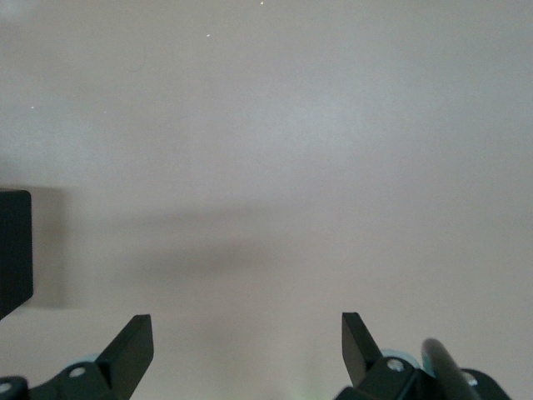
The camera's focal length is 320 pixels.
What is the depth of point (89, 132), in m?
0.611
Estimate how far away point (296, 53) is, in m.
0.588
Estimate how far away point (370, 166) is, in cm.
61.6
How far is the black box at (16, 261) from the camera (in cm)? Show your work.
Actual size ≈ 22.0 cm
Edge pixels: (16, 190), (16, 307)
Apparent size = 307 - 190 = 117 px
Depth = focal length · actual size / apparent size = 320 · 22.0 / 117 = 60.2 cm
